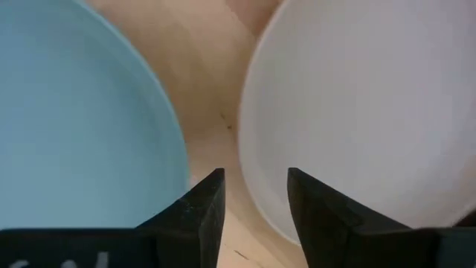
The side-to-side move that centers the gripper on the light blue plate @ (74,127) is 4 in to the left.
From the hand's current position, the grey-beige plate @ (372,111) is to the right.
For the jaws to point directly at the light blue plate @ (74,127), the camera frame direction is up.
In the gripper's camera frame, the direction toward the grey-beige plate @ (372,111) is up.
